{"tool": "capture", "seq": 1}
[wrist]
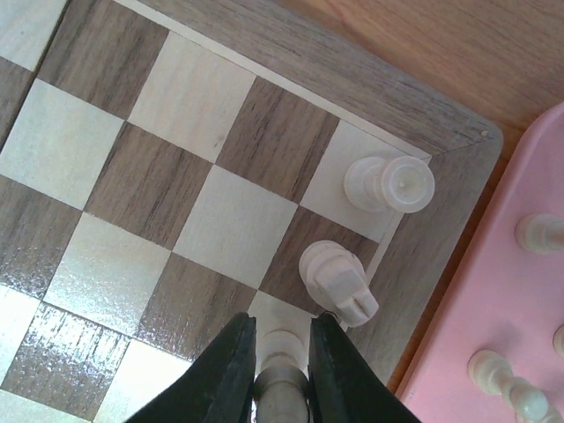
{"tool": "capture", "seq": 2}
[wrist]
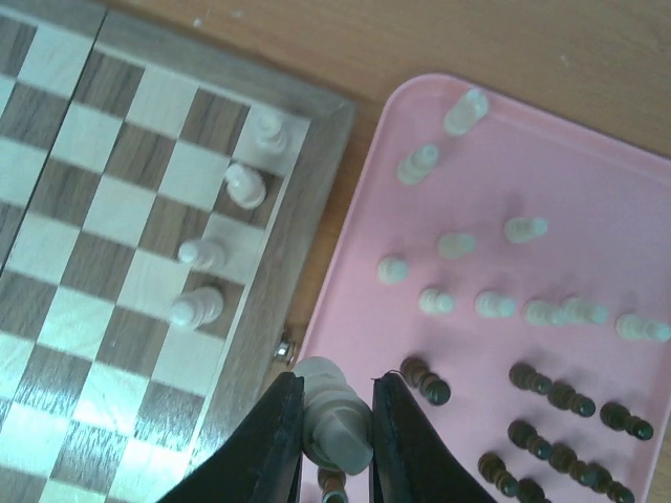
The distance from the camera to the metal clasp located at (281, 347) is 0.224 metres.
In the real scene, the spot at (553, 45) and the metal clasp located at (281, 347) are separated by 0.256 metres, point to point.
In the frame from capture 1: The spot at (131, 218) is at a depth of 0.107 metres.
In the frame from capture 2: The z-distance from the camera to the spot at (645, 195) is 0.261 metres.
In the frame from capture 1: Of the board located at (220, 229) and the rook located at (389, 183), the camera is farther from the board.
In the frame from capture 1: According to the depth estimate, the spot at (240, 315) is 0.088 metres from the camera.
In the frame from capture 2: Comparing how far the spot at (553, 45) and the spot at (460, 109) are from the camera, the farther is the spot at (553, 45).
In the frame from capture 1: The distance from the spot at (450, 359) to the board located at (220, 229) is 0.110 metres.
